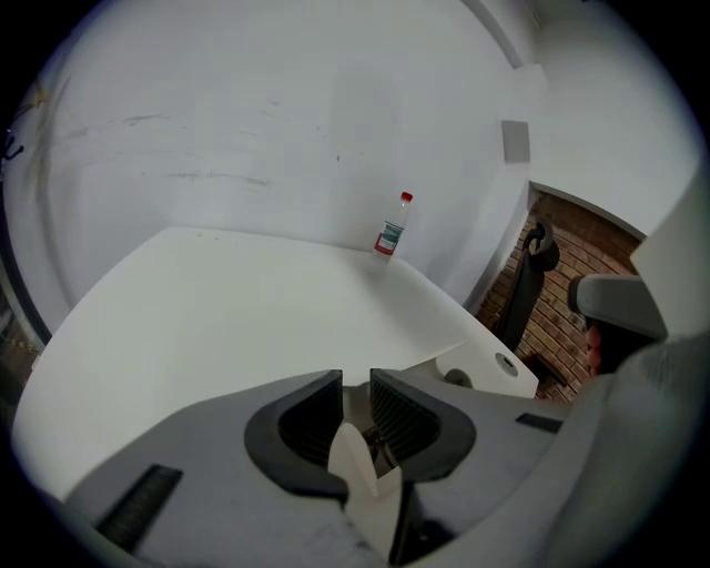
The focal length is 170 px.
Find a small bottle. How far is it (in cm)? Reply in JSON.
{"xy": [388, 240], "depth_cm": 49.9}
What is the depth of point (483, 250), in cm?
79.8
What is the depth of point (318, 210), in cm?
47.6
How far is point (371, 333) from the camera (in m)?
0.251
